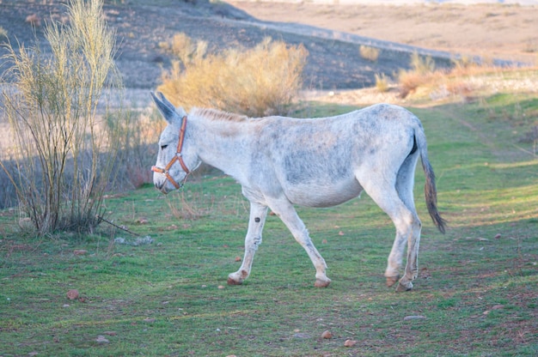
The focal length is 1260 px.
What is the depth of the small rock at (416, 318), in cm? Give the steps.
Endpoints: (403, 318), (425, 317)
Real size ≈ 19.2 cm
Size in the image = √((425 - 403)² + (318 - 317)²) = 22 px
Depth = focal length × real size / size in the image = 1260 × 19.2 / 22 = 1099.6 cm
